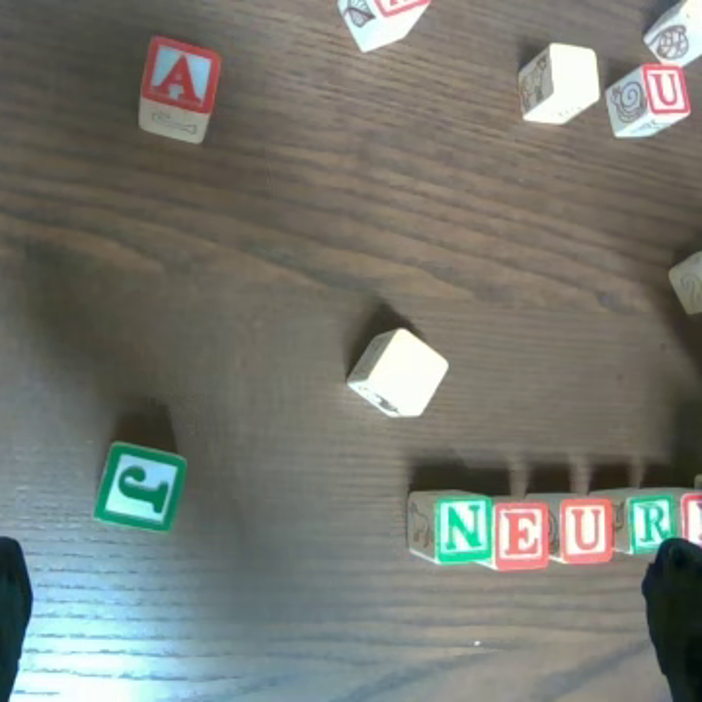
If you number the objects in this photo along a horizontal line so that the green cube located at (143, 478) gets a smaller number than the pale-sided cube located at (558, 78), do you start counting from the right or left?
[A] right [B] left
B
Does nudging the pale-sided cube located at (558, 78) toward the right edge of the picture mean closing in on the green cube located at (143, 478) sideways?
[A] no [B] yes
A
